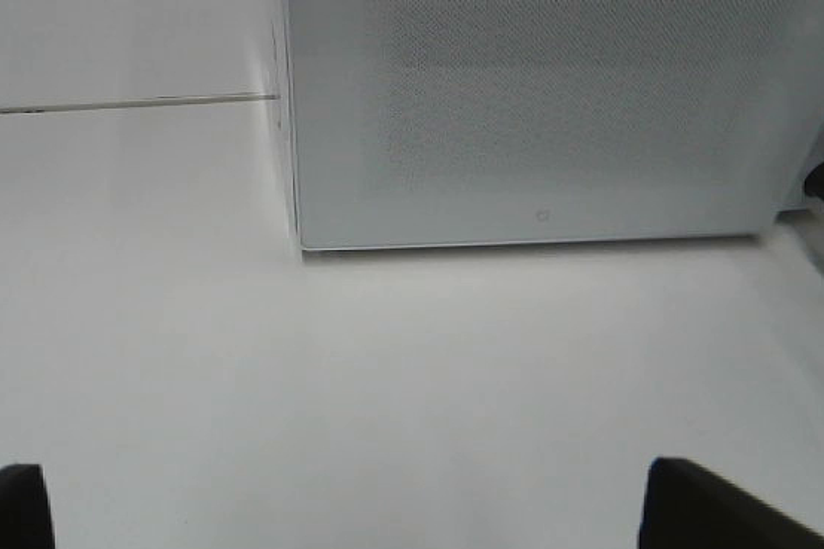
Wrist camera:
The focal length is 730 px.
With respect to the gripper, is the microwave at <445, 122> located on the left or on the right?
Right, as far as I can tell.
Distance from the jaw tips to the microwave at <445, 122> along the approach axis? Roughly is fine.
I'd say 0.36 meters.
